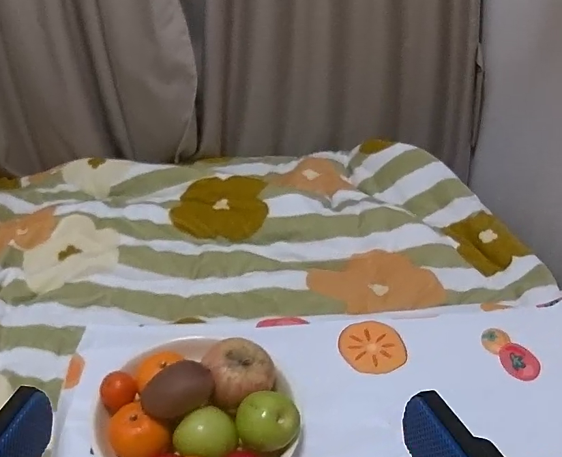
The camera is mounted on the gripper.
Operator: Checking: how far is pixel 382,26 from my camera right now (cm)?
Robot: 128.2 centimetres
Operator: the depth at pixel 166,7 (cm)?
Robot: 105.2 centimetres
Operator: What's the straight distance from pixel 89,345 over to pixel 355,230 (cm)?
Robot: 67.2 centimetres
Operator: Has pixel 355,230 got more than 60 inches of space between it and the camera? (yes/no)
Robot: no
